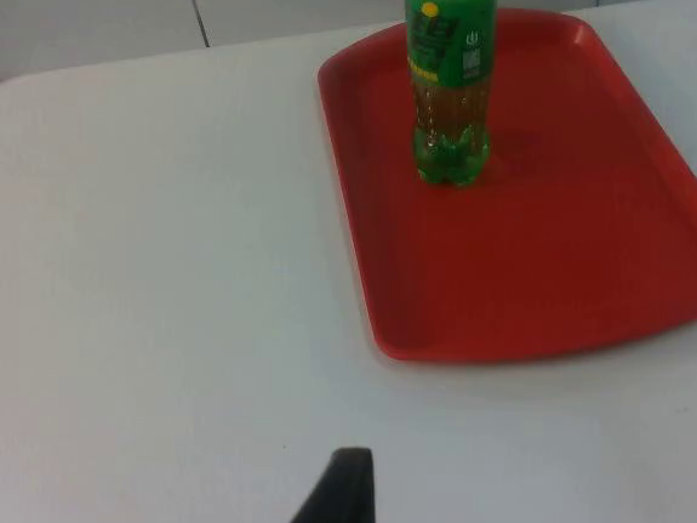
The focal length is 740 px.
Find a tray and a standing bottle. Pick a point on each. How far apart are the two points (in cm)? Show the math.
Tray: pixel (606, 282), depth ≈ 50.5 cm
Standing bottle: pixel (452, 87), depth ≈ 50.4 cm
Difference across the image ≈ 16.8 cm
Depth difference = 50.5 - 50.4 = 0.1 cm
Straight-line distance = sqrt(difference across the image^2 + depth difference^2) = sqrt(16.8^2 + 0.1^2) = 16.8 cm
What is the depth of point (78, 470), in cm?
44.1
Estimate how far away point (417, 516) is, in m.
0.41
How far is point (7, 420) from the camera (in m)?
0.47
